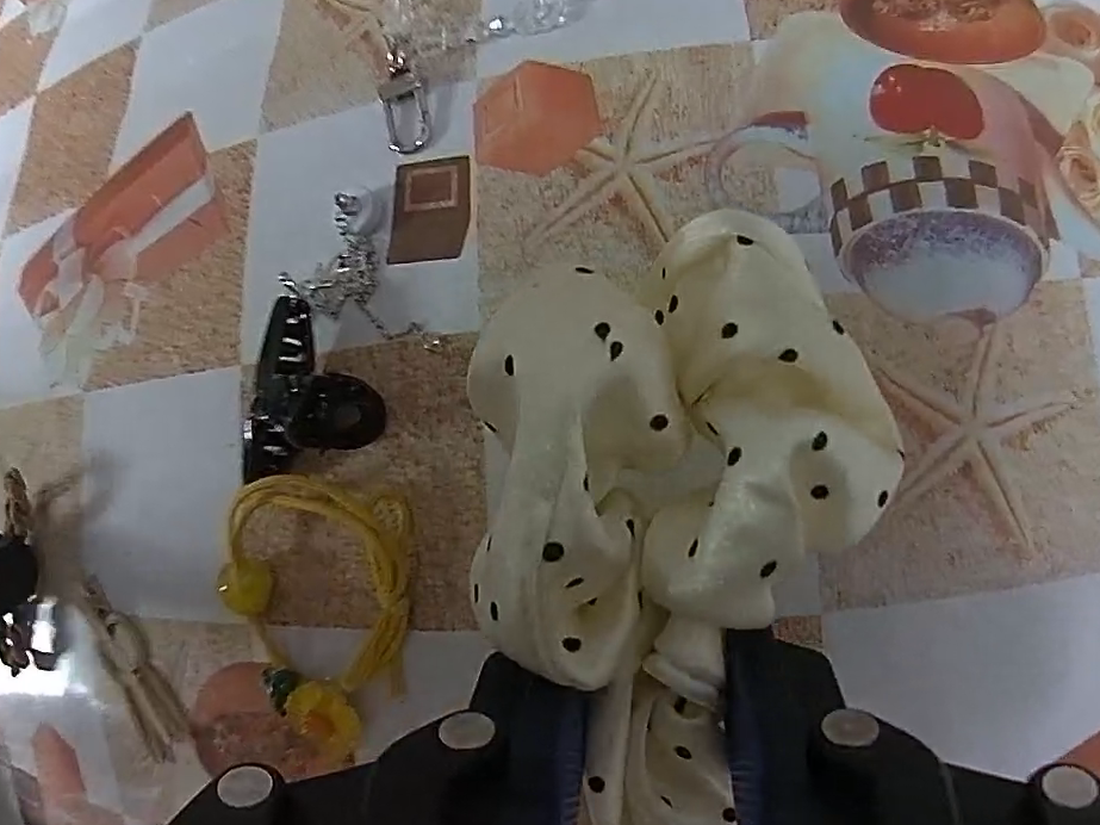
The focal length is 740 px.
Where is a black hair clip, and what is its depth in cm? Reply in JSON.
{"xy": [303, 408], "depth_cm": 14.3}
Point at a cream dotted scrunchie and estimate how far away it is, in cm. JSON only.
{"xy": [707, 435], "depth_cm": 9.6}
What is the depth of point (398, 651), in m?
0.149
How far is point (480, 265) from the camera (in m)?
0.158
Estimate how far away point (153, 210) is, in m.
0.175
